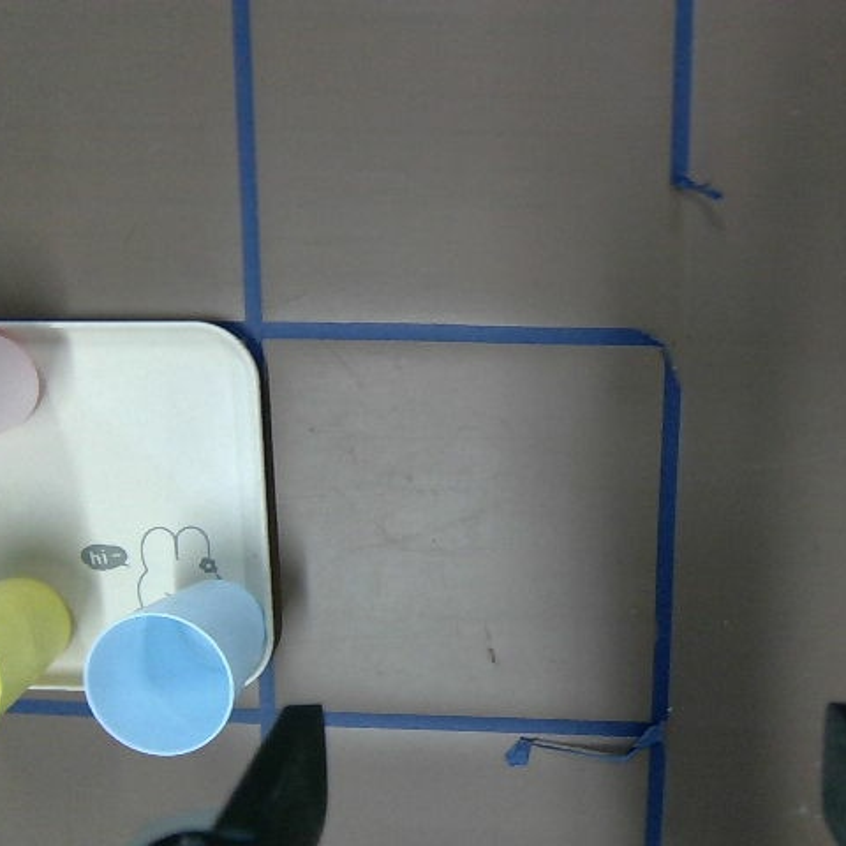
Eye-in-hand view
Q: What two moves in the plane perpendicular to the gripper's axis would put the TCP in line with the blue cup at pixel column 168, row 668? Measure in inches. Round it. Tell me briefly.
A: You'd move 9 inches left and 5 inches down.
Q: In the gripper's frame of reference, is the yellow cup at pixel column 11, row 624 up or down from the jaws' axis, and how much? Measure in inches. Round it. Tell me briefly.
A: It's 3 inches down.
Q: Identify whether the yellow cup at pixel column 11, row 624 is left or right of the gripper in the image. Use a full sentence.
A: To bring the tool in line with the yellow cup at pixel column 11, row 624, nudge it left.
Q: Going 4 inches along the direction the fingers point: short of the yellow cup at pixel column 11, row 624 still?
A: Yes
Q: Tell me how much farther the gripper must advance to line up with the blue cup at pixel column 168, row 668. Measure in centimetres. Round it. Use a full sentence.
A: The forward distance from the fingertips along the gripper's axis to the blue cup at pixel column 168, row 668 is 30 centimetres.
